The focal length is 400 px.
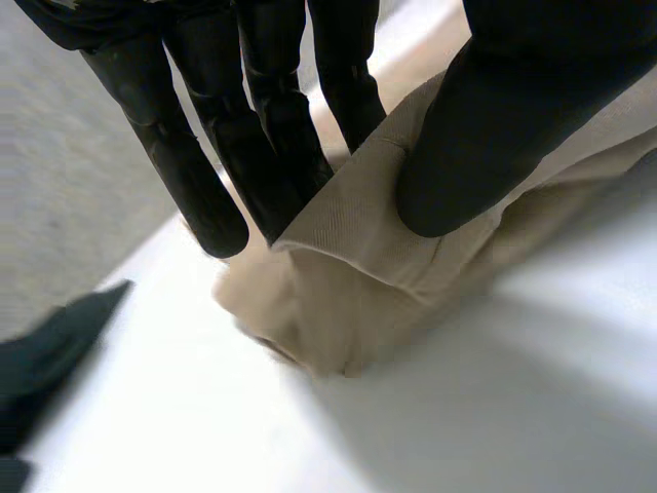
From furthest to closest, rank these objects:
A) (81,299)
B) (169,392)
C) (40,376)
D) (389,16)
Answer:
(389,16) > (81,299) > (40,376) > (169,392)

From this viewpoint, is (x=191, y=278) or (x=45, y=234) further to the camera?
(x=45, y=234)

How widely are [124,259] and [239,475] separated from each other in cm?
52.4

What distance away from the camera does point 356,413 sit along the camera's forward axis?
14.9cm

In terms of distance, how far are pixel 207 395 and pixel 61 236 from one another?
1.560 feet

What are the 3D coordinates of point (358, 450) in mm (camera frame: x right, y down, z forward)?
(10, 69, 138)

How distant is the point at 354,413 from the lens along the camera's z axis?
14.9cm

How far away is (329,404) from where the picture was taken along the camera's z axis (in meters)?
0.159

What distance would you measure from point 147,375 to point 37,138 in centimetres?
43.7

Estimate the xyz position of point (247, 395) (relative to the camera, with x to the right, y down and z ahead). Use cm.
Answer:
(-3.8, 6.9, 18.9)

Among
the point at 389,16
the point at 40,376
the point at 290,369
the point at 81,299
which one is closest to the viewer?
the point at 290,369

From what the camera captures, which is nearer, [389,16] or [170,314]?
[170,314]

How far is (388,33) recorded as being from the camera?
0.622 metres

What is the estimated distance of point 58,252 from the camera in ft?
1.824

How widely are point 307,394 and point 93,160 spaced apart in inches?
21.22

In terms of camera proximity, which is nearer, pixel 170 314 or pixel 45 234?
pixel 170 314

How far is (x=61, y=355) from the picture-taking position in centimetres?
31.7

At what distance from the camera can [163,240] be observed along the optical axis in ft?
1.721

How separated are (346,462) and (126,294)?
36.5cm

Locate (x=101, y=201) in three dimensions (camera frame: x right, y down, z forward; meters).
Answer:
(-0.327, -0.069, 0.573)

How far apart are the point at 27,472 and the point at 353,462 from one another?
9.71 inches

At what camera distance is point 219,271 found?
0.321 meters

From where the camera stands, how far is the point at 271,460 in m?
0.154
